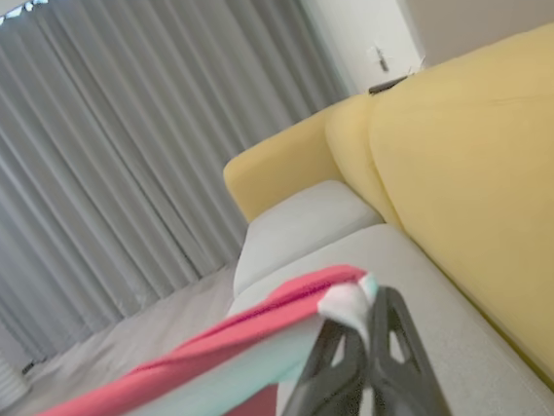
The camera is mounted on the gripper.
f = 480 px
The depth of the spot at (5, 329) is three hundred fifty-seven centimetres.
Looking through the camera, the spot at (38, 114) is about three hundred thirty-nine centimetres away.
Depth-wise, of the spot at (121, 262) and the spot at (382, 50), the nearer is the spot at (382, 50).
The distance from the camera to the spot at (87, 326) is three hundred fifty-nine centimetres.
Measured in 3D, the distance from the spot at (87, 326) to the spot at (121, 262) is fifty-four centimetres.
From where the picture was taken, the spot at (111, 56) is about three hundred thirty-three centimetres away.
